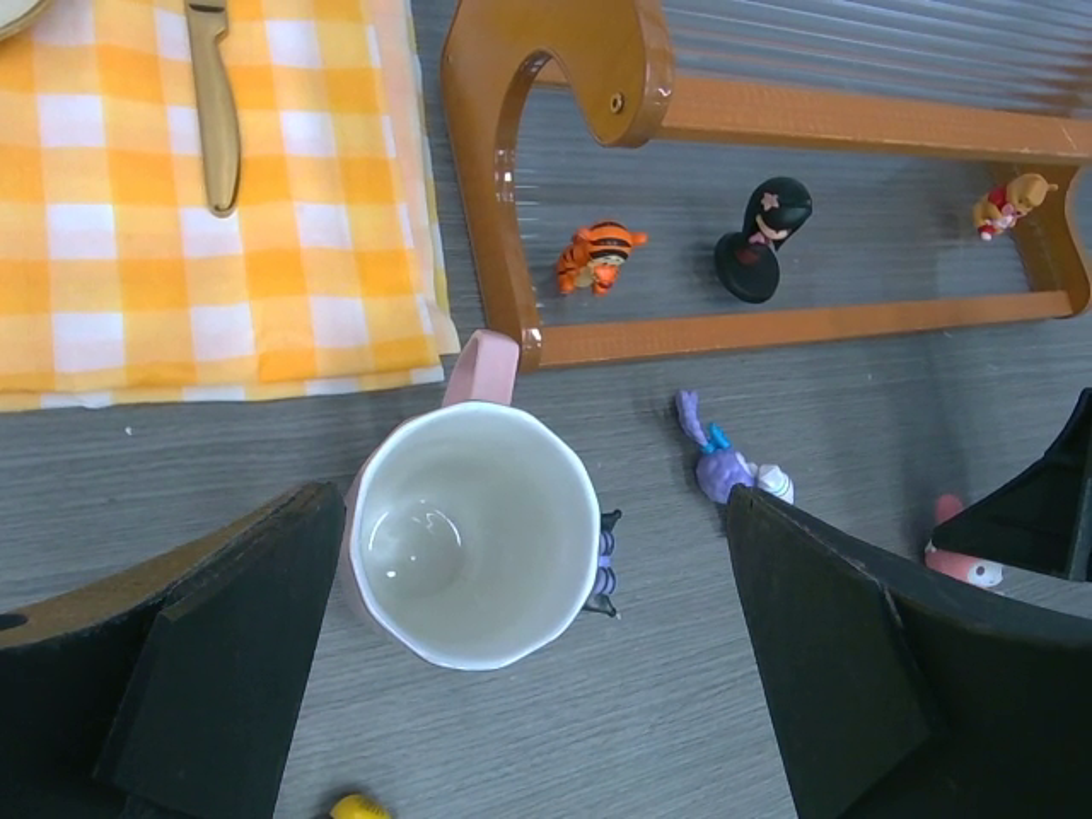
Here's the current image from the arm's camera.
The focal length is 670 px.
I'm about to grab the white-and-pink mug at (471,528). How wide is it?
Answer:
Roughly 8.0 cm.
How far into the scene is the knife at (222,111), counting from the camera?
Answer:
The camera is 31.8 cm from the knife at (222,111).
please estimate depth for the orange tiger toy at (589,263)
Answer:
Maybe 31.8 cm.
